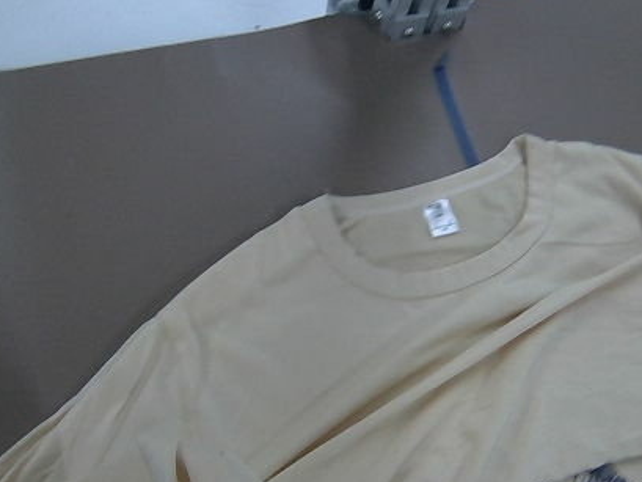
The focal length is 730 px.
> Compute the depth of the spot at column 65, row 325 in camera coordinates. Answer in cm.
That's 44.0 centimeters.
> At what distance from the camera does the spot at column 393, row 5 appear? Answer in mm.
The spot at column 393, row 5 sits about 534 millimeters away.
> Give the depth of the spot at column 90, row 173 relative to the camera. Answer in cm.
Depth: 48.7 centimeters.
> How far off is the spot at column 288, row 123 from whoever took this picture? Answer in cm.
I'd estimate 52.4 centimeters.
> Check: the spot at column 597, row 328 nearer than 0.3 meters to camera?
no
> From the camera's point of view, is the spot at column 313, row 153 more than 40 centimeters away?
yes
